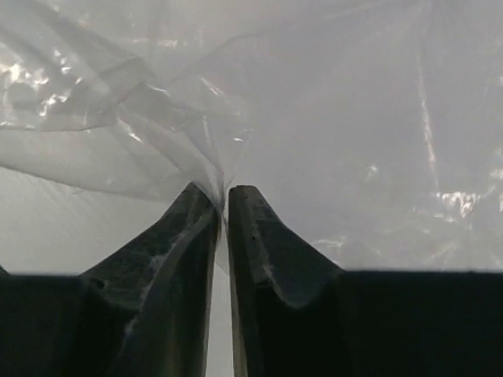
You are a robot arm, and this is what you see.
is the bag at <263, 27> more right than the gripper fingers Yes
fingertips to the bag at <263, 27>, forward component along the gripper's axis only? 13.7 cm
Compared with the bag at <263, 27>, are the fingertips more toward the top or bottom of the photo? Bottom
